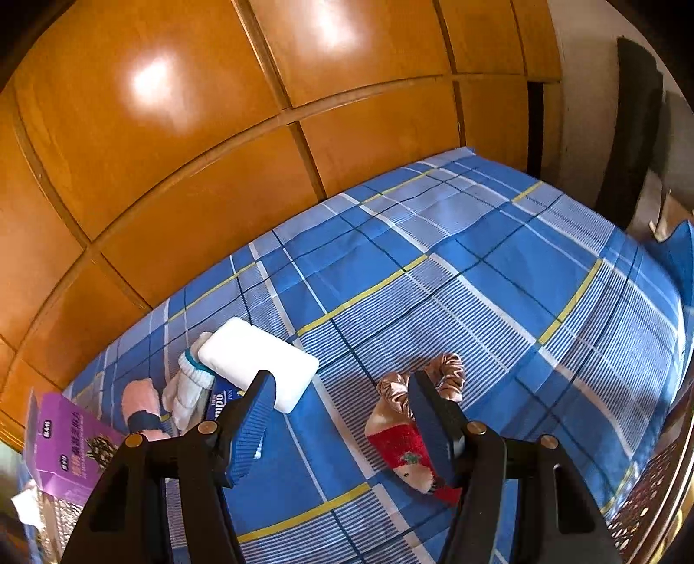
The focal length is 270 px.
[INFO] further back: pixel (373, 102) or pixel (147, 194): pixel (373, 102)
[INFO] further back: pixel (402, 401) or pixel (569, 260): pixel (569, 260)
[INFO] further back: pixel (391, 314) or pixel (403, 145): pixel (403, 145)
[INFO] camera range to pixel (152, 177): 28.3 cm
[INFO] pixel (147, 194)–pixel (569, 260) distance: 56.5 cm
